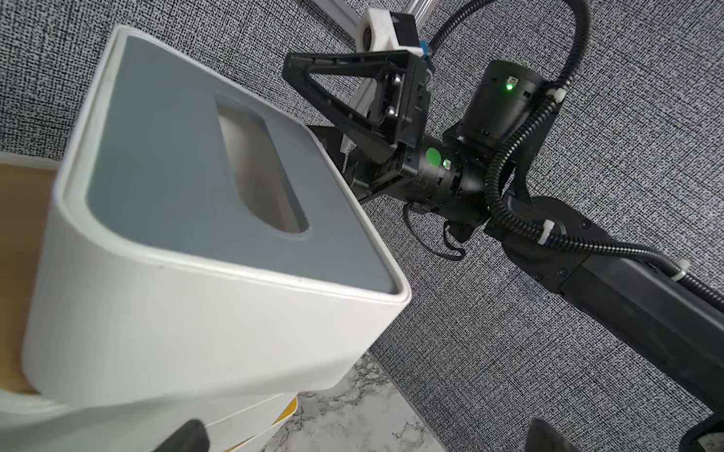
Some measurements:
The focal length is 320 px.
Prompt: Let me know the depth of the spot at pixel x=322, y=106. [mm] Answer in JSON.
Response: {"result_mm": 204}

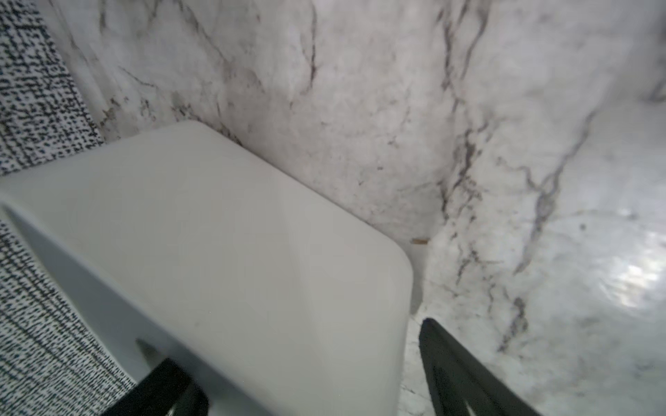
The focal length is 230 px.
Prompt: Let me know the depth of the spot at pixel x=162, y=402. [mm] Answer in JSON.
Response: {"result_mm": 61}

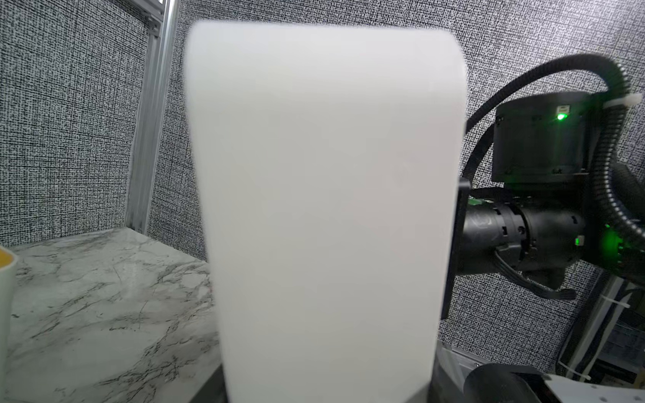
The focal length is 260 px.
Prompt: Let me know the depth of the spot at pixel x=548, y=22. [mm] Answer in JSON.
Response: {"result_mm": 457}

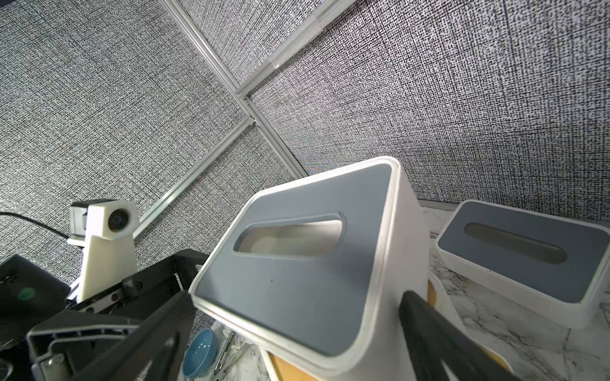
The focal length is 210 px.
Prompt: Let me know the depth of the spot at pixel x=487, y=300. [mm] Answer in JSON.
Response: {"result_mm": 356}

